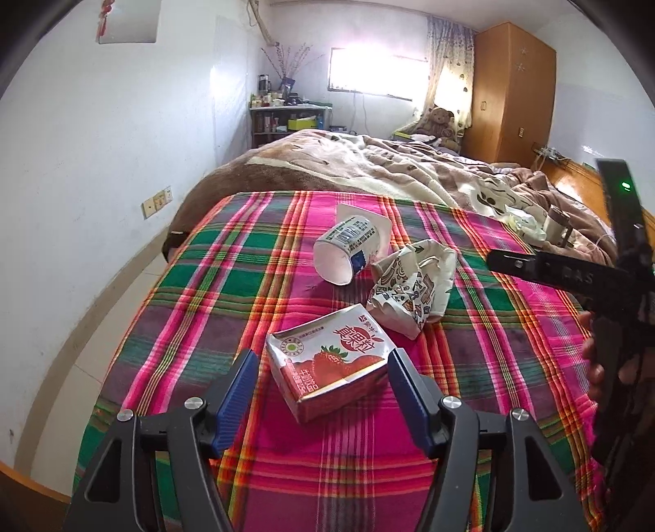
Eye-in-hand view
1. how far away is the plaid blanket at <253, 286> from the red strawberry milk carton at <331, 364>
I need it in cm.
12.4 cm
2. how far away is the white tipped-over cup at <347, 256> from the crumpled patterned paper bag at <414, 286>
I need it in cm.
5.9 cm
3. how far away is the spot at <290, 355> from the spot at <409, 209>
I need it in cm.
33.4 cm
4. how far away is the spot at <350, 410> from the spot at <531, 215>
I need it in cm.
99.7 cm
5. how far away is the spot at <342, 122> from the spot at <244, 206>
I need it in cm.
241.1 cm
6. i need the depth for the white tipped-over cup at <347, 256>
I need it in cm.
20.2 cm
